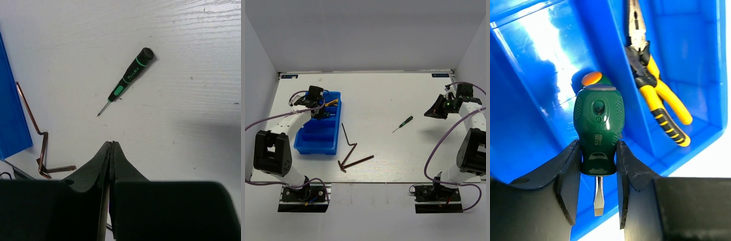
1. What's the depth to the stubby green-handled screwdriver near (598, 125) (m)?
0.122 meters
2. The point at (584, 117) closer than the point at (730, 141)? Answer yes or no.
yes
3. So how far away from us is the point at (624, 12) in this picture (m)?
0.210 meters
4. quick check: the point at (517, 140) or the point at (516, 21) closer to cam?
the point at (516, 21)
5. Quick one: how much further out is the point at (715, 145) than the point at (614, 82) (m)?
0.178 meters
